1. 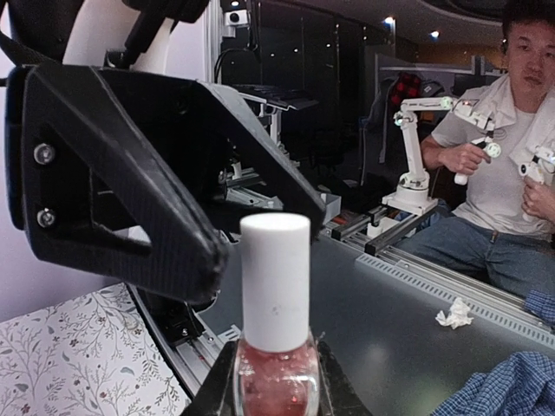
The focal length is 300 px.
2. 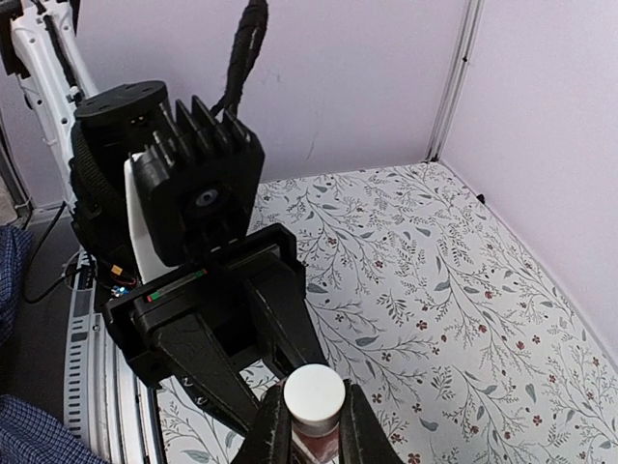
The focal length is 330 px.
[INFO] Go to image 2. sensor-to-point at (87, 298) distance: 0.428m
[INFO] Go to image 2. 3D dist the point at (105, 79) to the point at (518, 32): 0.810m
